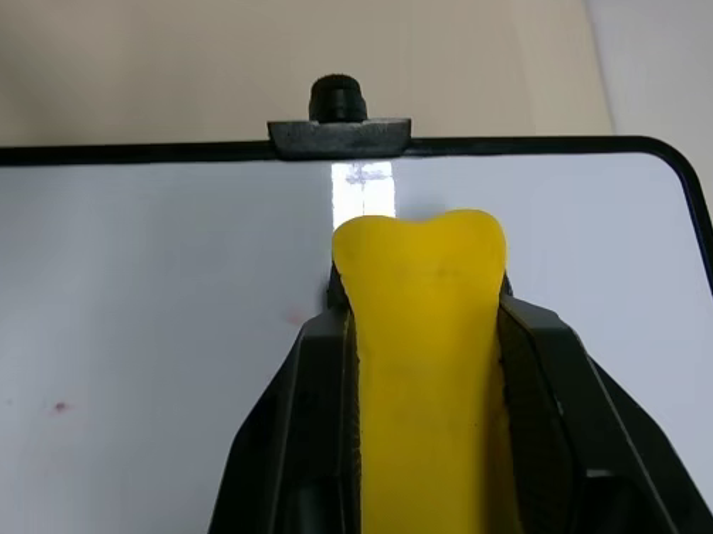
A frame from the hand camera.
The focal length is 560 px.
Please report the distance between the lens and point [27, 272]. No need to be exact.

~11 centimeters

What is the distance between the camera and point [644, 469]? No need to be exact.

~6 centimeters

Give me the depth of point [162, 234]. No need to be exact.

~11 centimeters

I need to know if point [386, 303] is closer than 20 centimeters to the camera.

yes

